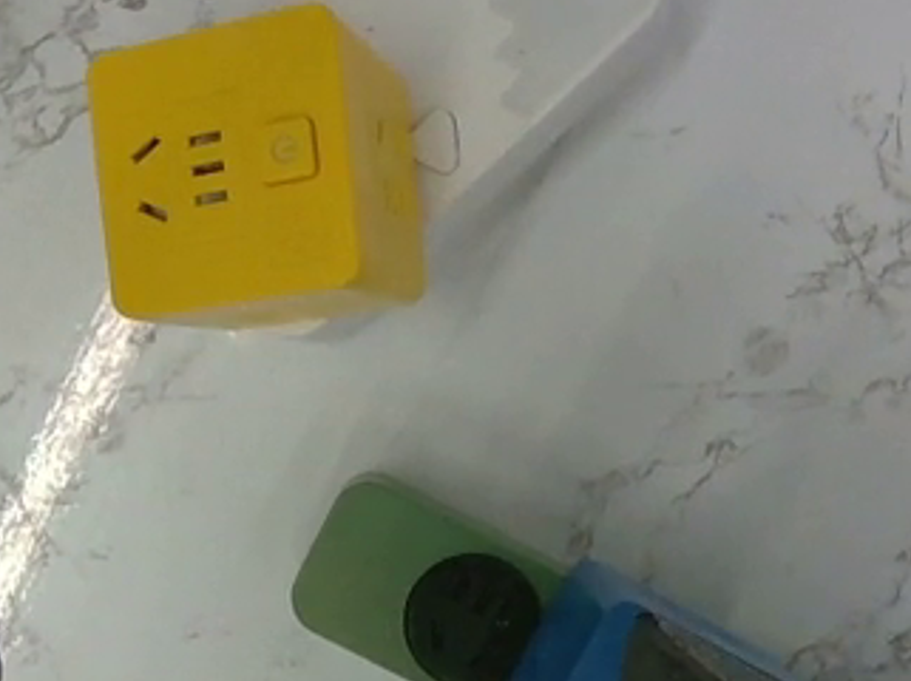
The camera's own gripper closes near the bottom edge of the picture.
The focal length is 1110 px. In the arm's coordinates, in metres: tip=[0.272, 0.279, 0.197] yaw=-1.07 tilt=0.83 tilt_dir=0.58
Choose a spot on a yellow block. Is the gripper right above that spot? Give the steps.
Yellow block: pixel (254, 146)
Where the gripper would land: (364, 549)
Error right in the picture ≈ -0.019 m
Error up in the picture ≈ 0.091 m
Picture right, in the arm's axes = (cos(yaw), sin(yaw)) = (cos(-1.07), sin(-1.07)) = (0.480, -0.877)
Picture up, in the arm's axes = (-sin(yaw), cos(yaw)) = (0.877, 0.480)
Move = error right × picture right + error up × picture up = -0.019 × (0.480, -0.877) + 0.091 × (0.877, 0.480) = (0.071, 0.060) m
New position = tip + move = (0.272, 0.279) + (0.071, 0.060) = (0.343, 0.339) m
Length of the move = √(0.071² + 0.060²) = 0.093 m
Lined up (within 0.02 m)? 0.093 ≥ 0.02, so no
